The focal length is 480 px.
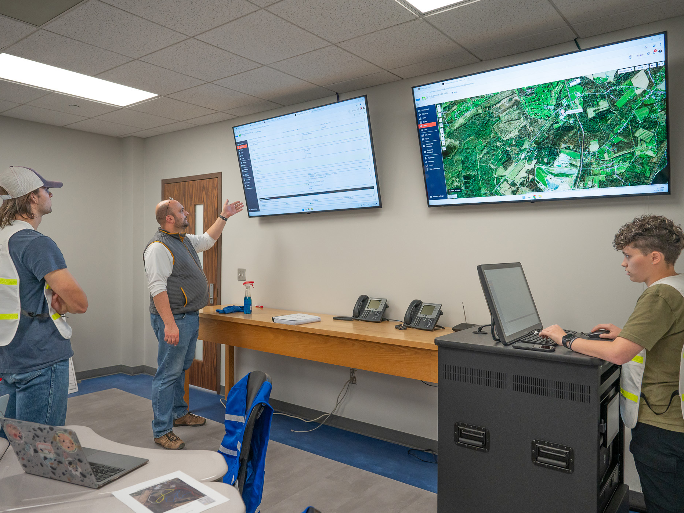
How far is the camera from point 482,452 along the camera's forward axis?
6.45 feet

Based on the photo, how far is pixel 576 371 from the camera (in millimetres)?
1769

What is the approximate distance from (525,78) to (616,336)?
1.53 meters

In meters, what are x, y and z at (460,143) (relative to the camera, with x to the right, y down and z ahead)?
(0.74, -0.71, 3.04)

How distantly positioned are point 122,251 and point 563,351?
503 centimetres

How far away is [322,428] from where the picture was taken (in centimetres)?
387

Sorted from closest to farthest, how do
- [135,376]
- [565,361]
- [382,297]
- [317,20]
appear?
1. [565,361]
2. [317,20]
3. [382,297]
4. [135,376]

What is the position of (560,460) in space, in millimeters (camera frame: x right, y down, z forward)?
(808, 754, 1793)

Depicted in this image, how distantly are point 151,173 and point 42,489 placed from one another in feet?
15.3

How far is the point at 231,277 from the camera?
4.72m

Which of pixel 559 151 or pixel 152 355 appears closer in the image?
pixel 559 151

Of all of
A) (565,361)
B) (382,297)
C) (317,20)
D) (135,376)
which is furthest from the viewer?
(135,376)

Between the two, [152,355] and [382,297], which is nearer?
[382,297]

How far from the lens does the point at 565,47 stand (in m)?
2.90

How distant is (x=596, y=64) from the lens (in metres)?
2.54

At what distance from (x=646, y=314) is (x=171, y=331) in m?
2.76

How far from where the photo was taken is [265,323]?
3.57 metres

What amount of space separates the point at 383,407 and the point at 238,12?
280 cm

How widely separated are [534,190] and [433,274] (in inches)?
35.2

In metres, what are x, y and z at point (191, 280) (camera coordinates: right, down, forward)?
(-1.10, 0.17, 3.49)

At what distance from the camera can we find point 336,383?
3.92 metres

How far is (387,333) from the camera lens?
3071 millimetres

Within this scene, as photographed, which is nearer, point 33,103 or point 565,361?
point 565,361
